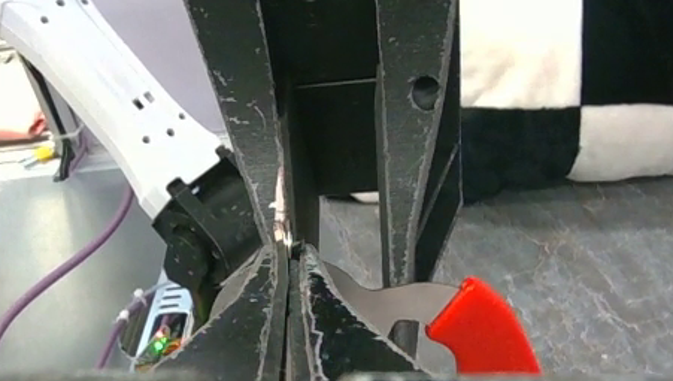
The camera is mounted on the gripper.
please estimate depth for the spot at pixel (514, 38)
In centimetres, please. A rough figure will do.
Approximately 52 centimeters
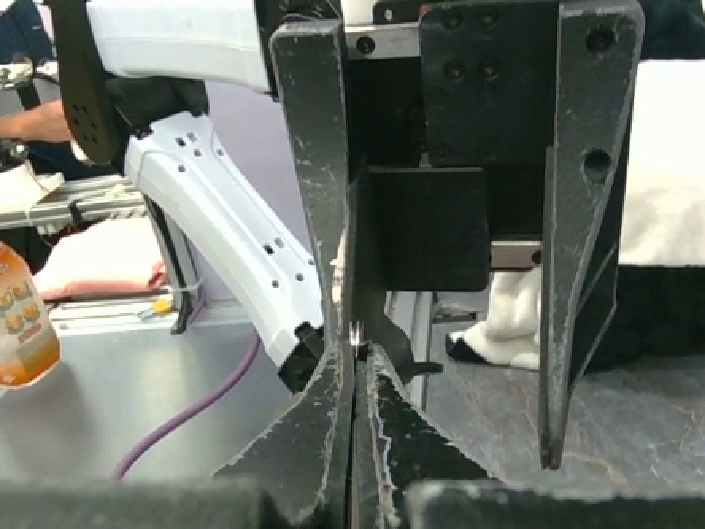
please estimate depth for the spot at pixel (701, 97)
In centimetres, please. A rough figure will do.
Approximately 51 centimeters
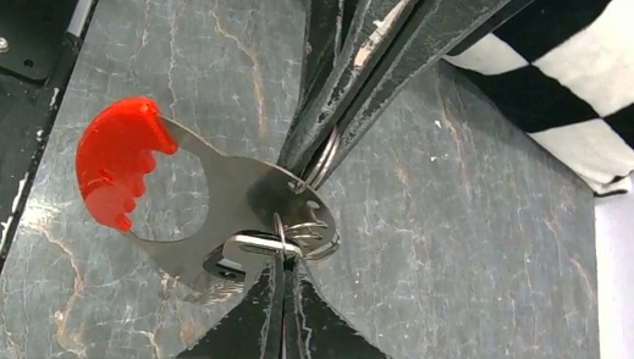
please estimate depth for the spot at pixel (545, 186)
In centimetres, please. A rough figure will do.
Approximately 72 centimeters
